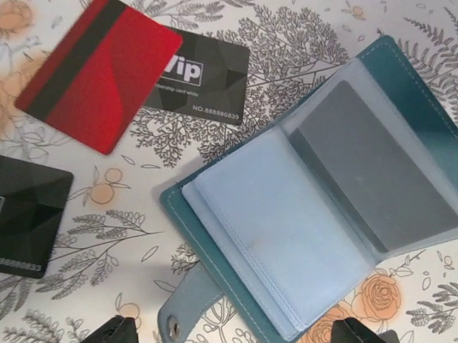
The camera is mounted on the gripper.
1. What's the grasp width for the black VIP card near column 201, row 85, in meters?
around 0.048 meters
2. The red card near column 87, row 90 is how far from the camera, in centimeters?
around 19.6 centimeters
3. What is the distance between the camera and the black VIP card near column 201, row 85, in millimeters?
around 215 millimeters
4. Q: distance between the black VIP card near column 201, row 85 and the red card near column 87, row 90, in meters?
around 0.062 meters
